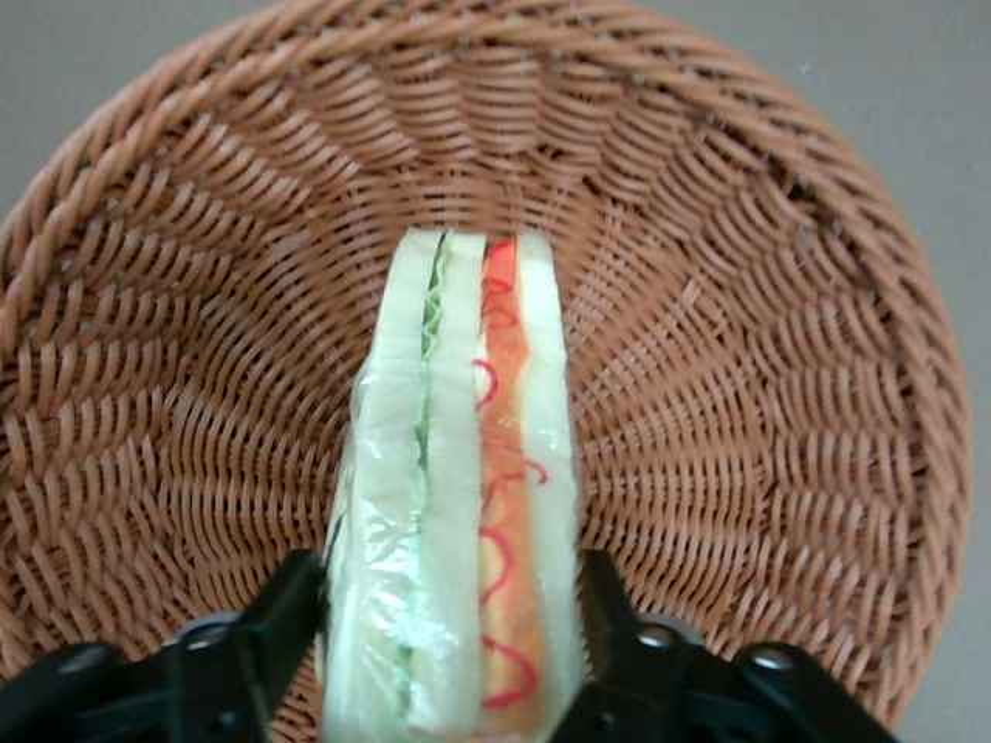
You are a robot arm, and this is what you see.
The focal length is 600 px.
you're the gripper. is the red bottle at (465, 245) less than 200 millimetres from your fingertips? No red bottle visible
How far is the sandwich at (457, 466) displaced sideways from the gripper fingers in millimeters? Count right as positive. 2
Locate the basket with one point. (744, 356)
